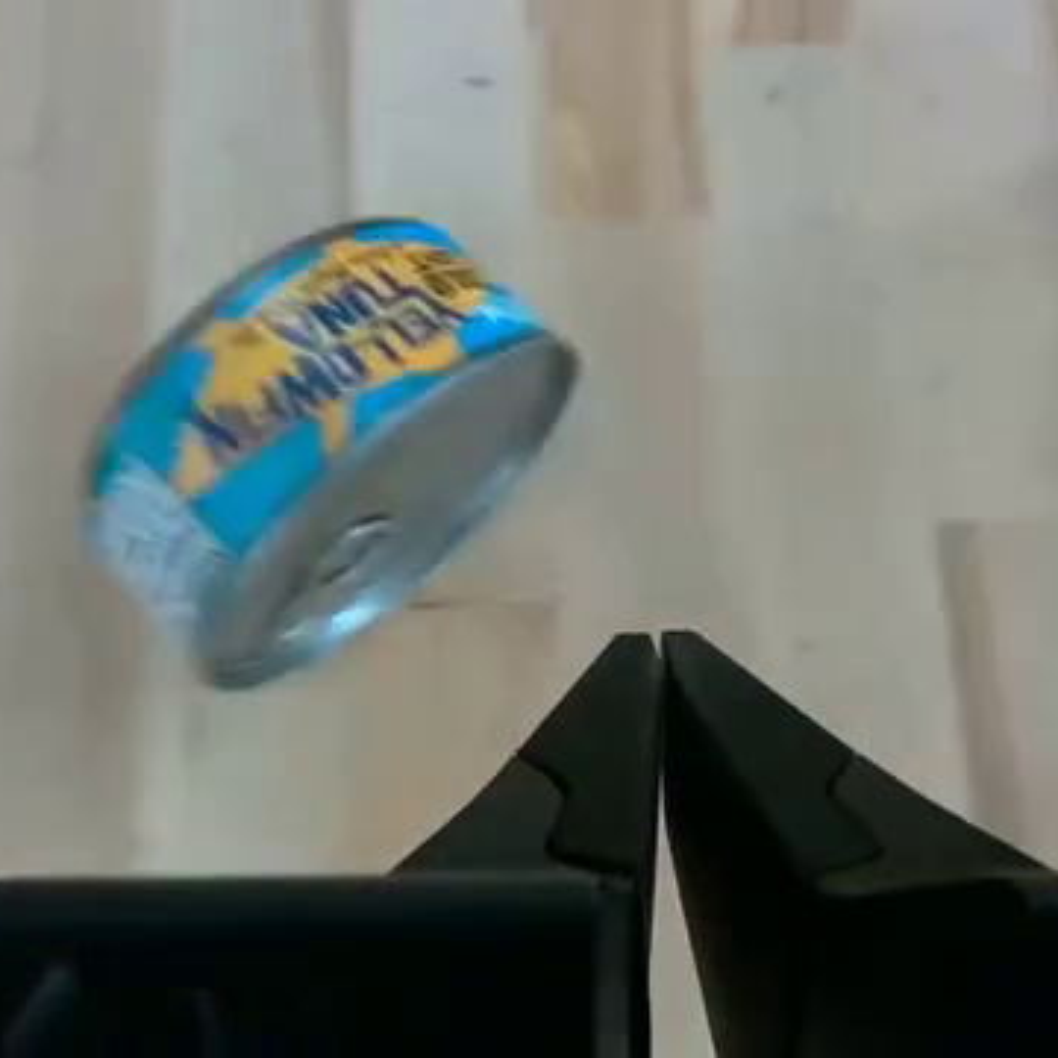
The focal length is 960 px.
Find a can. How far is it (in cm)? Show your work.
Position in the image: (333, 415)
Edge pixels: (148, 605), (481, 272)
Apparent size = √((481 − 148)² + (605 − 272)²) = 471 px
Actual size ≈ 7.0 cm
Depth = focal length × actual size ÷ apparent size = 960 × 7.0 ÷ 471 = 14.3 cm
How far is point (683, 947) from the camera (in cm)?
19.9
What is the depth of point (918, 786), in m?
0.209
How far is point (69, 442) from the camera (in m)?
0.213
